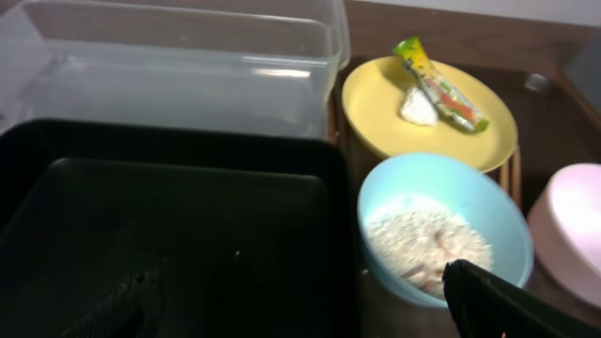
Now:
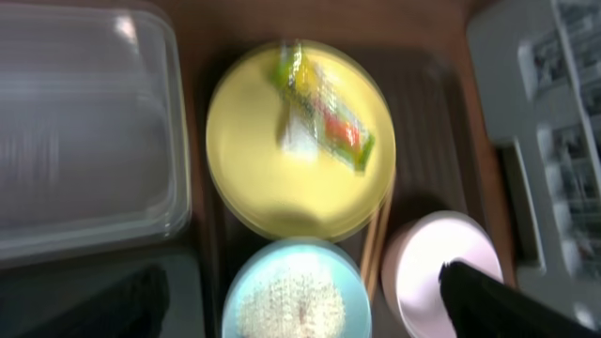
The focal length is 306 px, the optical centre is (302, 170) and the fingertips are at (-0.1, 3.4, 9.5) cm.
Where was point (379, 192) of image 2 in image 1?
[505, 150]
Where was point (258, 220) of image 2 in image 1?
[385, 149]
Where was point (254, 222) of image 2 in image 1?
[382, 149]
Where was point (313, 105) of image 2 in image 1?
[428, 82]
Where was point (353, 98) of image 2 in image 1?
[463, 91]
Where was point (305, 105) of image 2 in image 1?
[422, 79]
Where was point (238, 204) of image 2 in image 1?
[368, 137]
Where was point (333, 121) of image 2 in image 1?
[448, 95]
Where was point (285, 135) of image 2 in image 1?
[405, 103]
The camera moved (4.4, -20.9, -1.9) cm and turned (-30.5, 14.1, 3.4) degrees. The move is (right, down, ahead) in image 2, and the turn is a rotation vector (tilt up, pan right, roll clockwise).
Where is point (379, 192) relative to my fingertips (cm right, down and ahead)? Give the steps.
Match in image 1: (505, 150)
Lens distortion: small
Corrected for the turn = (505, 150) rotated by (30.5, -14.1, -3.4) degrees = (430, -35)
Parallax in y = -35 − 192 = -227 px
Pixels from centre = -35 − 170 = -205 px
Depth = (focal length × move down − pixels from centre × move ahead) / parallax = (306 × (-20.9) − (-205) × (-1.9)) / (-227) = (-6395.4 − 389.5) / (-227) = -6784.9 / (-227) = 29.9 cm
Right of the camera = (x − centre x) × depth / focal length = (379 − 302) × 29.9 / 306 = 7.5 cm
Down from the camera = (y − centre y) × depth / focal length = (192 − 170) × 29.9 / 306 = 2.1 cm
From the fingertips = (right, down, depth) − fingertips = (7.5, 2.1, 29.9) − (-0.1, 3.4, 9.5) = (7.6, -1.3, 20.4) cm
Between the fingers? no
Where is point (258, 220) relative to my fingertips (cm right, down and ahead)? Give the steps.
Match in image 1: (385, 149)
Lens distortion: small
Corrected for the turn = (385, 149) rotated by (30.5, -14.1, -3.4) degrees = (308, -39)
Parallax in y = -39 − 220 = -259 px
Pixels from centre = -39 − 170 = -209 px
Depth = (focal length × move down − pixels from centre × move ahead) / parallax = (306 × (-20.9) − (-209) × (-1.9)) / (-259) = (-6395.4 − 397.1) / (-259) = -6792.5 / (-259) = 26.2 cm
Right of the camera = (x − centre x) × depth / focal length = (258 − 302) × 26.2 / 306 = -3.8 cm
Down from the camera = (y − centre y) × depth / focal length = (220 − 170) × 26.2 / 306 = 4.3 cm
From the fingertips = (right, down, depth) − fingertips = (-3.8, 4.3, 26.2) − (-0.1, 3.4, 9.5) = (-3.7, 0.9, 16.7) cm
Between the fingers? no
